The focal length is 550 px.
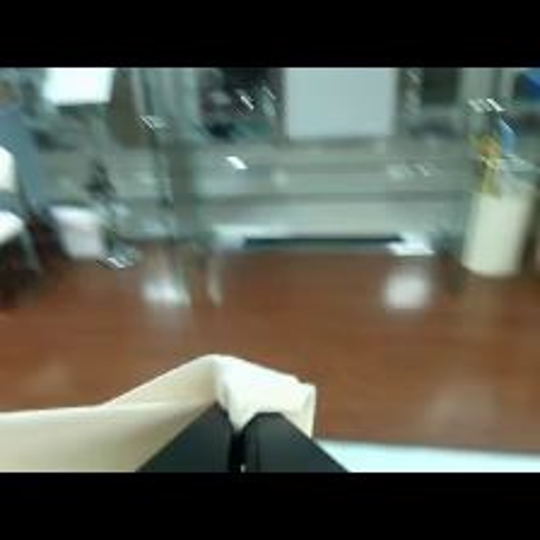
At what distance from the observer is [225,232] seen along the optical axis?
8.212 feet
